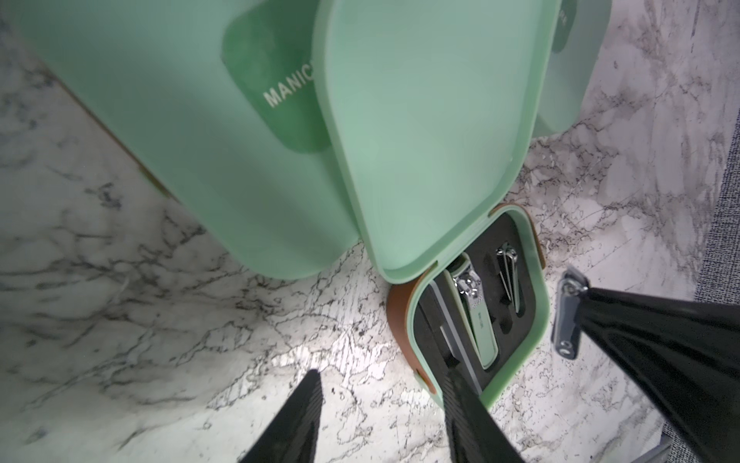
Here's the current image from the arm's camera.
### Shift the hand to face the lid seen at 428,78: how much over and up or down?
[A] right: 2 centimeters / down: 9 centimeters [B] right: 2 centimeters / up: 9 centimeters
B

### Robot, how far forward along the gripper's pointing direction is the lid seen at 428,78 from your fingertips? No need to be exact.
3 centimeters.

